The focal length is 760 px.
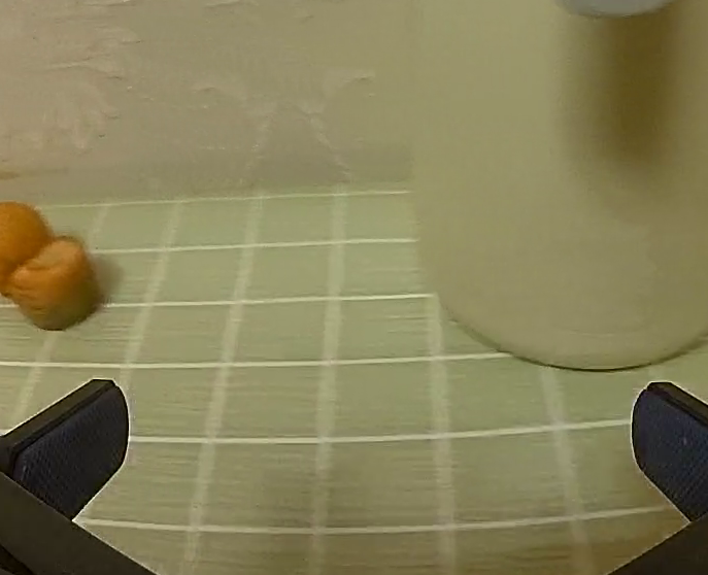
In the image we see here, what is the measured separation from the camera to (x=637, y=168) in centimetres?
19.4

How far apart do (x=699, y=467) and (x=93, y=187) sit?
34.1 centimetres

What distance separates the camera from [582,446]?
233 millimetres

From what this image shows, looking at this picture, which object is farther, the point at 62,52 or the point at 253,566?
the point at 62,52

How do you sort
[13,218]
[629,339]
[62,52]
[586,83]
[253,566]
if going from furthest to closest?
[62,52], [13,218], [629,339], [253,566], [586,83]

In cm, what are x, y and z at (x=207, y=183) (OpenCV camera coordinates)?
(-7.3, -5.1, 37.7)

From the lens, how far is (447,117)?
0.225 m

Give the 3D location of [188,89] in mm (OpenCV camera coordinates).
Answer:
(-77, -91, 344)

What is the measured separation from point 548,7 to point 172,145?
0.234 meters

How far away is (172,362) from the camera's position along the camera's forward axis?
27.7 centimetres

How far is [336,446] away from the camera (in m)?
0.244

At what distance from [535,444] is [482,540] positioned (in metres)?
0.039

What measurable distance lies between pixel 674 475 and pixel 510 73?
118 mm

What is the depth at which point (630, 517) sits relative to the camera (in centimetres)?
21.2

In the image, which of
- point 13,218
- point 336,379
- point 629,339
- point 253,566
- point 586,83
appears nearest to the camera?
point 586,83

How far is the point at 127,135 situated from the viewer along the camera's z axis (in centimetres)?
36.2

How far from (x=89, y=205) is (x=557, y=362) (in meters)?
0.228

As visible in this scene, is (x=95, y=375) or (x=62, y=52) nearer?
(x=95, y=375)

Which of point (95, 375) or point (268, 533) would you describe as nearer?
point (268, 533)

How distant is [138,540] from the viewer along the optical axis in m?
0.221

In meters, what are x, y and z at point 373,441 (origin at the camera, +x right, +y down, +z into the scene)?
(0.006, 0.049, 0.244)

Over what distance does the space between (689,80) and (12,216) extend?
256 mm

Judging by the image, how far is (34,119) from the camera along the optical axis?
356 mm
